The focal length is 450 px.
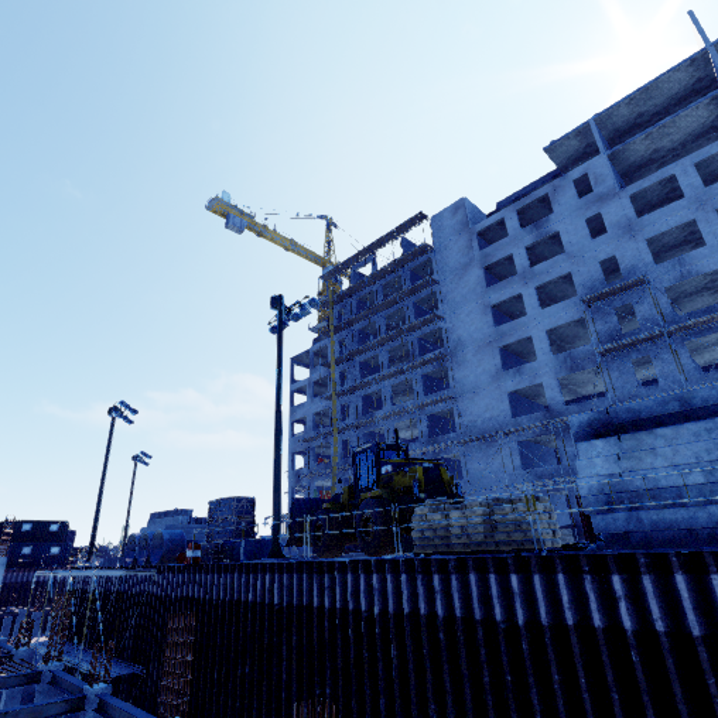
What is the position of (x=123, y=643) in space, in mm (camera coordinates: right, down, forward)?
(-11566, 13969, 21756)

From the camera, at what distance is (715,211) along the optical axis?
30.3 metres

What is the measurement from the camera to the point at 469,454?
125 ft

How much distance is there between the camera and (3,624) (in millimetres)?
40772

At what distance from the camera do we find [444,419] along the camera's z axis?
44.9 m

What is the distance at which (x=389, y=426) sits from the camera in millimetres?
44869

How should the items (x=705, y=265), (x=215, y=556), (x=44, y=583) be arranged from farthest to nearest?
(x=44, y=583) → (x=705, y=265) → (x=215, y=556)

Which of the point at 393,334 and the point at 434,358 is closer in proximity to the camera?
the point at 434,358

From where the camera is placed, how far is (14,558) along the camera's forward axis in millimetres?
48047

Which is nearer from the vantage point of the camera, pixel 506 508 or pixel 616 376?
pixel 506 508

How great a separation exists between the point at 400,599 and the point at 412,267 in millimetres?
39973

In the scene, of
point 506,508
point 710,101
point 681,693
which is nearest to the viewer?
point 681,693

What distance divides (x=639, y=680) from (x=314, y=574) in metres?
8.64

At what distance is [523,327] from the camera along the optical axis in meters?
37.6

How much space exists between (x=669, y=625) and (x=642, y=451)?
10.1 feet

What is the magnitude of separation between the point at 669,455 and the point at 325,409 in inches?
1757

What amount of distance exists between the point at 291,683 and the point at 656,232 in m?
34.8

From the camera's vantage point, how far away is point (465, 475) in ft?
124

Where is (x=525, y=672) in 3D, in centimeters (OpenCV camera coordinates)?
(333, 632, 938)

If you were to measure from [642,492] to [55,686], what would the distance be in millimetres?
19435

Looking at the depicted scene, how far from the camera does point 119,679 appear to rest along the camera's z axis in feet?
69.5

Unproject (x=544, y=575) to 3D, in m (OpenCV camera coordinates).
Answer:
(3.81, 4.47, 9.57)

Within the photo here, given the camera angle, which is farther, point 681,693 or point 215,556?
point 215,556
